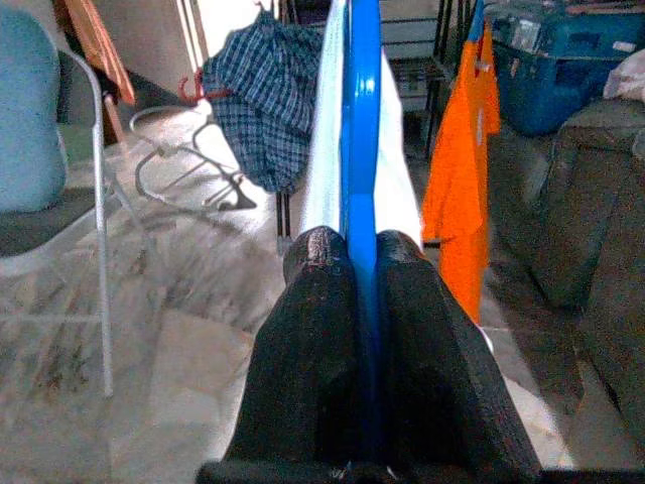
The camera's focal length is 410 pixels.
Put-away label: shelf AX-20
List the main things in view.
Chair, hanging clothes, rack, blue container, sofa, black gripper, blue object

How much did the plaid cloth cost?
Can't tell from the photo.

If you measured from the camera, would the point at column 519, row 347 or the blue bar @ column 361, row 120 be closer?
The blue bar @ column 361, row 120.

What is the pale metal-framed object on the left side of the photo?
It is a chair.

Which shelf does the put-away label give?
The label gives shelf AX-20.

